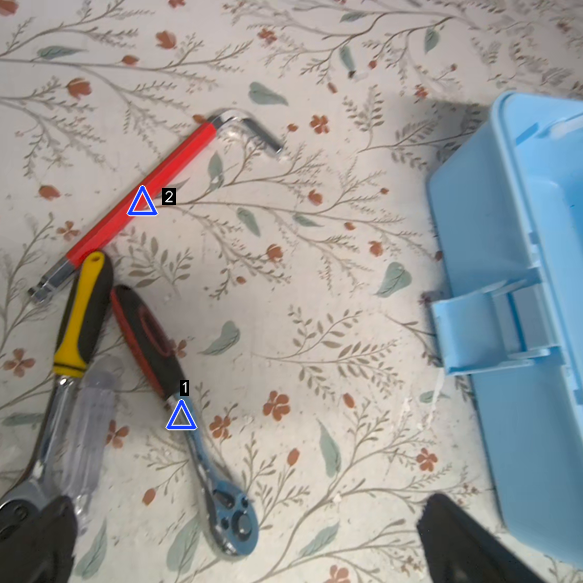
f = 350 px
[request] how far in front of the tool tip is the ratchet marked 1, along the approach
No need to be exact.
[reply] 8 centimeters
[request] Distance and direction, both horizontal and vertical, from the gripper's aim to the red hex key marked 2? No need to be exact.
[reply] 6 centimeters left; 5 centimeters up
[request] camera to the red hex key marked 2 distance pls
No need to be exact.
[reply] 22 centimeters
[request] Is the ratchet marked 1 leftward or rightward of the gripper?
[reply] Left
